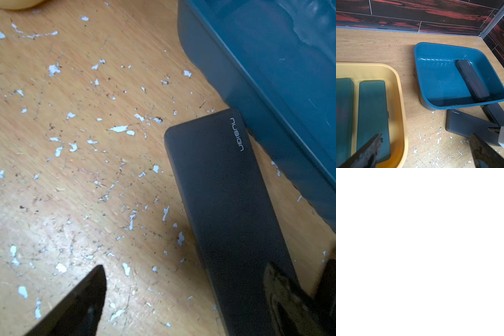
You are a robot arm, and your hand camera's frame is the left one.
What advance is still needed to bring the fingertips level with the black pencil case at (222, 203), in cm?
6.4 cm
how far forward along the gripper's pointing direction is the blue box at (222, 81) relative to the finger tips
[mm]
114 mm
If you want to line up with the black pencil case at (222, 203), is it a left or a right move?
Right
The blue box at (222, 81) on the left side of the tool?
No
